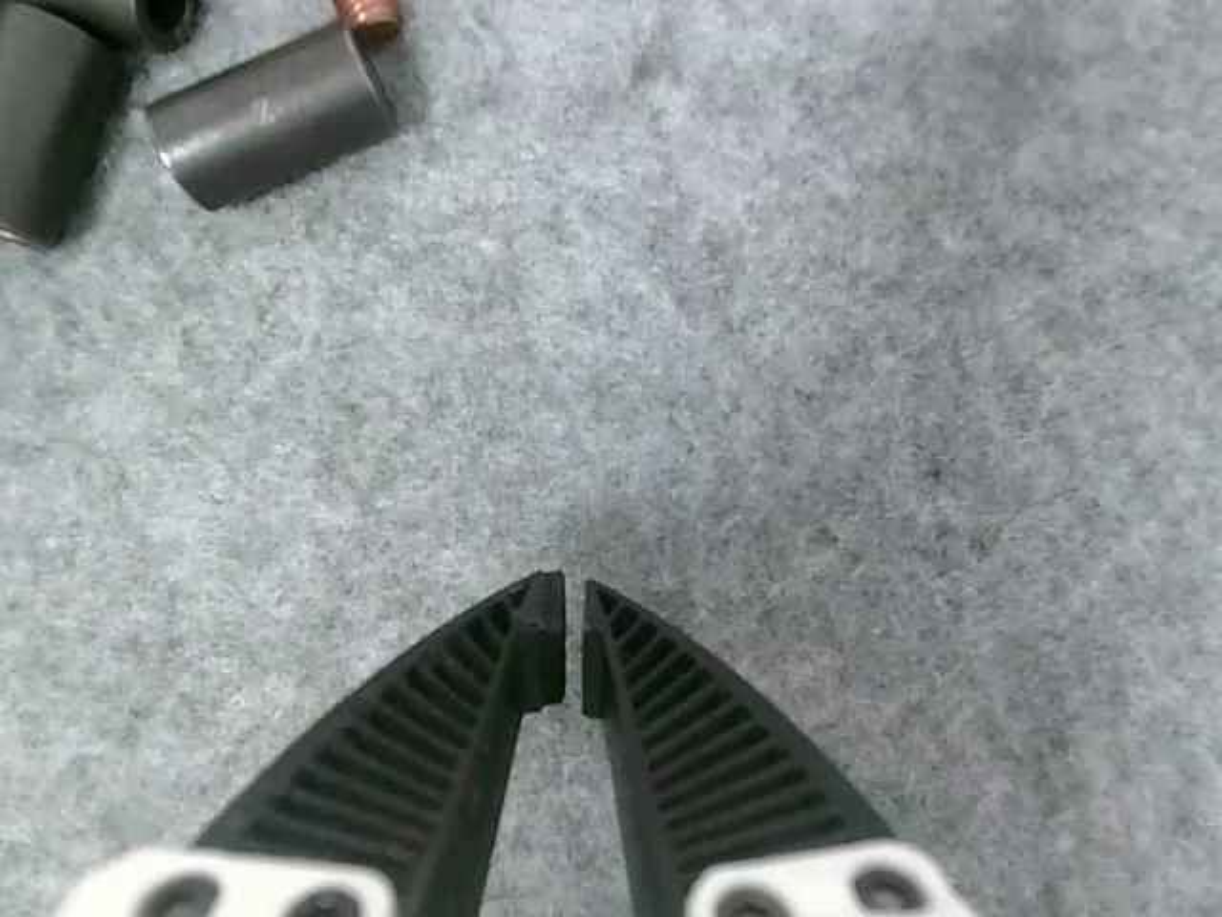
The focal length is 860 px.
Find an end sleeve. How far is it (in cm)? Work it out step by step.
Location: (272, 113)
Edge pixels: (167, 167), (375, 72)
Apparent span = √((375 − 167)² + (167 − 72)²) = 229 px
Actual span ≈ 3.5 cm
Distance = focal length × actual span ÷ apparent span = 860 × 3.5 ÷ 229 = 13.1 cm
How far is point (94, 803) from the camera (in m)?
0.136
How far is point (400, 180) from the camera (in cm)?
14.4
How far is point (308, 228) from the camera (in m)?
0.144
